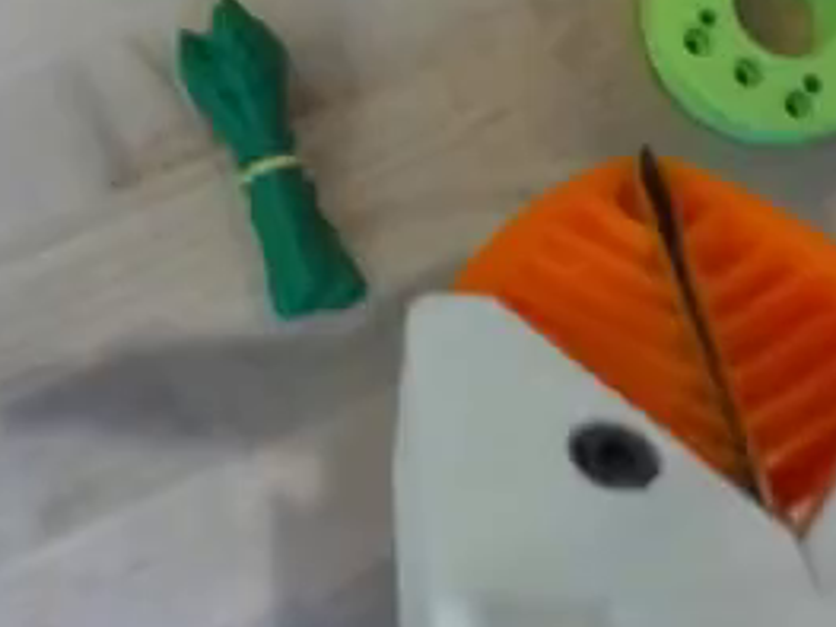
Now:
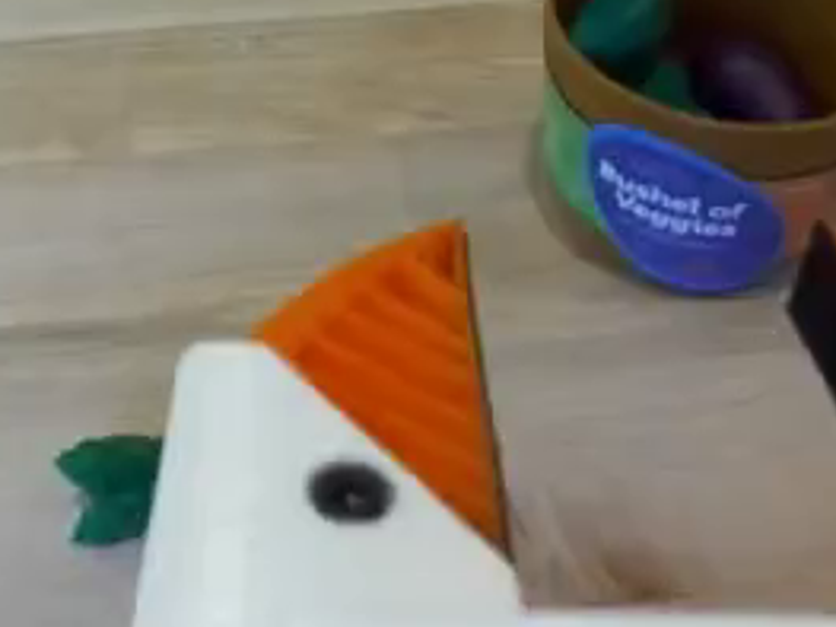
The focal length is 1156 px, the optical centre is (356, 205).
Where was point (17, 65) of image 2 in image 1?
out of view
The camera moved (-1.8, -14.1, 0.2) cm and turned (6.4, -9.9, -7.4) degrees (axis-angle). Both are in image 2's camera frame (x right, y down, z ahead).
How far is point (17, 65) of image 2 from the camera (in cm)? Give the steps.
Same point in image 1: out of view, so can't triangulate
Depth by eye ≈ 41.7 cm
